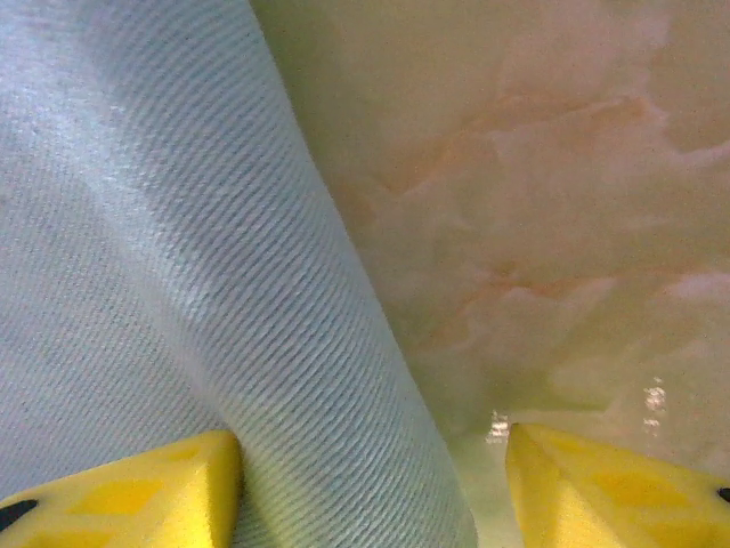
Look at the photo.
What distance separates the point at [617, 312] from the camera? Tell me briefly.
The estimated depth of the point at [617, 312] from the camera is 8.6 centimetres.
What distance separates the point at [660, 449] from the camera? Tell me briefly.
The estimated depth of the point at [660, 449] from the camera is 9.0 centimetres.
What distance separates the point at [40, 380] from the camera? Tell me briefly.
The estimated depth of the point at [40, 380] from the camera is 10.6 centimetres.
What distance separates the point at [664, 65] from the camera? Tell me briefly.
The estimated depth of the point at [664, 65] from the camera is 7.5 centimetres.
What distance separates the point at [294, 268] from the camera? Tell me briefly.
The estimated depth of the point at [294, 268] from the camera is 8.0 centimetres.
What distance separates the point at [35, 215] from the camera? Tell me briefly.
The estimated depth of the point at [35, 215] from the camera is 10.0 centimetres.
